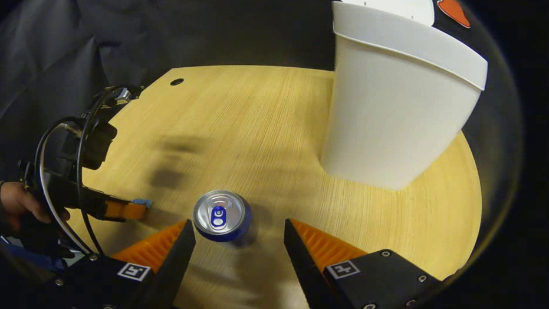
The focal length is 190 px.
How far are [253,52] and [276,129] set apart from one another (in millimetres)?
321

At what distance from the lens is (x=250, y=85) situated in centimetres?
47.1

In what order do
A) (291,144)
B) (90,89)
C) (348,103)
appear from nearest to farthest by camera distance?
1. (348,103)
2. (291,144)
3. (90,89)

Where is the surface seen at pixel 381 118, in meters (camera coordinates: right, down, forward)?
(0.128, -0.044, 0.193)

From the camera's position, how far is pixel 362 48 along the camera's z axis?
0.450 feet

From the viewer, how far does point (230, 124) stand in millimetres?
382

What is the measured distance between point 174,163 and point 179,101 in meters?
0.233

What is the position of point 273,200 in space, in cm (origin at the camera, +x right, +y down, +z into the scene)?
(0.1, 8.0, 28.0)

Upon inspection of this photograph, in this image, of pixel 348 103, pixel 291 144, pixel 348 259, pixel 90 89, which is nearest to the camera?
pixel 348 259

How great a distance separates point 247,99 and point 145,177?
307 mm

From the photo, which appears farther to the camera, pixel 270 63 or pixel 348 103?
pixel 270 63

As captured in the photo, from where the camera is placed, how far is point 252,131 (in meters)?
0.368

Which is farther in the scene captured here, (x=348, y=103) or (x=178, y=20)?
(x=178, y=20)

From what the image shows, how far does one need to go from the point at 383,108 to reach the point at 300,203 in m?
0.188

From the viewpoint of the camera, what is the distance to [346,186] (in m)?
0.294

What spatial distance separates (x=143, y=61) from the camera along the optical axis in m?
0.487

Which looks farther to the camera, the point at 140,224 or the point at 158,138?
the point at 158,138

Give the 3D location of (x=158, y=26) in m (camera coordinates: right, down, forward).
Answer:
(-0.366, -0.499, 0.407)

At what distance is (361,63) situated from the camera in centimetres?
15.1

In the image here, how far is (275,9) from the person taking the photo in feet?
1.101

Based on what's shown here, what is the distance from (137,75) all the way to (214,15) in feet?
1.341

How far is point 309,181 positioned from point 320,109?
19.5 cm

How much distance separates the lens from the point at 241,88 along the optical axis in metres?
0.462
